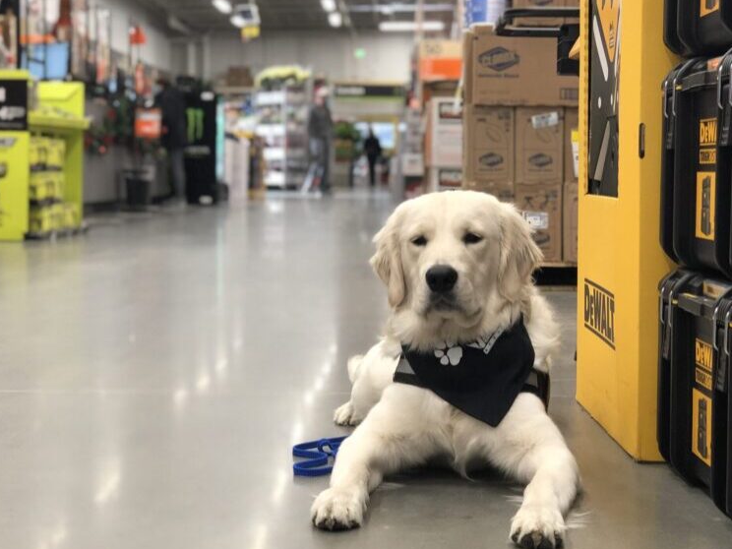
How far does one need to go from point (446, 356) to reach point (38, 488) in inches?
42.8

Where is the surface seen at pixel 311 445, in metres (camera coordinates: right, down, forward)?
(-0.16, 0.49, 2.94)

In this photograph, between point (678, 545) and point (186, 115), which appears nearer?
point (678, 545)

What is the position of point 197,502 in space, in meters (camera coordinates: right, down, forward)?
(-0.41, 0.55, 2.51)

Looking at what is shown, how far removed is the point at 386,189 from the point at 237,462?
105 feet

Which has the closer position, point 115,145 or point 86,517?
point 86,517

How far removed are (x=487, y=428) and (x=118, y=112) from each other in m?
18.1

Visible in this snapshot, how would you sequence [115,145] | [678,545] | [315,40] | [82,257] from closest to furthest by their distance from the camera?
[678,545] < [82,257] < [115,145] < [315,40]

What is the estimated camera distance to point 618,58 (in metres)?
2.98

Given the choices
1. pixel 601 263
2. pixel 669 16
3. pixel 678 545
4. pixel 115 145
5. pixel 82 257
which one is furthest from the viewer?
pixel 115 145

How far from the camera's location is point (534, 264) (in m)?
2.86

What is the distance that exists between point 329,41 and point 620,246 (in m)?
38.7

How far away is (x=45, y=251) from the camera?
9.80m

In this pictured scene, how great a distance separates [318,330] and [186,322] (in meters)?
0.75

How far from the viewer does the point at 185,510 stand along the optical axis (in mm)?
2446

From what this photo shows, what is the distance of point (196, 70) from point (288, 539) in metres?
38.7

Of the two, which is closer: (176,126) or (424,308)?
(424,308)

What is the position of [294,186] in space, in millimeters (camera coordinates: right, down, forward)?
(-2161, -2669, 31090)

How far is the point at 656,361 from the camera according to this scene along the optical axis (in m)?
2.81

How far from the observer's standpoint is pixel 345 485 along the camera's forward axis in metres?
2.41

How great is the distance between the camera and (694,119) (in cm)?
251

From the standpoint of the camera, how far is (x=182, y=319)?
5.59m

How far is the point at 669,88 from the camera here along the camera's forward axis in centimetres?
260
